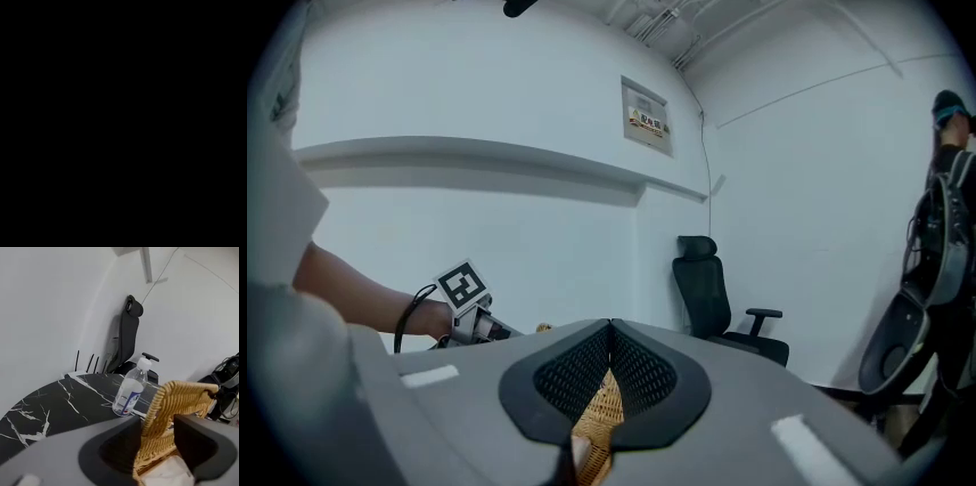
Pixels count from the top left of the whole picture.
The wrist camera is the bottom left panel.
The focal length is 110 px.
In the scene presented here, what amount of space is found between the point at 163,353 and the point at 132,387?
1.316 metres

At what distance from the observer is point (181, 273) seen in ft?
3.010

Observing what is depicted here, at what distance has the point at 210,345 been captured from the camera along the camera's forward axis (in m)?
1.115

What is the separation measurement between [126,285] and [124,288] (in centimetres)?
3.3

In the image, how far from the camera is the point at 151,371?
53.15 inches

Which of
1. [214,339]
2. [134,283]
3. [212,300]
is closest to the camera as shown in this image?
[134,283]

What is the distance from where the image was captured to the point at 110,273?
605 mm

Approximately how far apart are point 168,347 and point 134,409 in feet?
4.150

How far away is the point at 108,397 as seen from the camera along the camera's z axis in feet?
1.147

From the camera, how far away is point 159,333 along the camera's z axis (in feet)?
4.325

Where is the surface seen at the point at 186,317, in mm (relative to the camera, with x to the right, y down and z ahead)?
(840, -667, 1115)

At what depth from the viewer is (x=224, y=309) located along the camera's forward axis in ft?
2.800

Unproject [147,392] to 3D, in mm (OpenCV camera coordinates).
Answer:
(119, 116, 444)

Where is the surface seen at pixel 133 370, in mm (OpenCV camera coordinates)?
(33, 10, 255)

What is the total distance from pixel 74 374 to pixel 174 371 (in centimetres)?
132.4

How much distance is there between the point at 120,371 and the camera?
1203 millimetres

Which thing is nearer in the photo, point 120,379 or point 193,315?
point 120,379

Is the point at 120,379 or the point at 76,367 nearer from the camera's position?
the point at 120,379

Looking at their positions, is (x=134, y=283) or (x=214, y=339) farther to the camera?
(x=214, y=339)

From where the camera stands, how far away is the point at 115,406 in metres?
0.297

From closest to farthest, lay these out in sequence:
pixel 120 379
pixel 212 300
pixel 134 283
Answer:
pixel 120 379
pixel 134 283
pixel 212 300

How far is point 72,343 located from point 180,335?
49.94 inches

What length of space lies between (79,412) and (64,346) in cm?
55.9
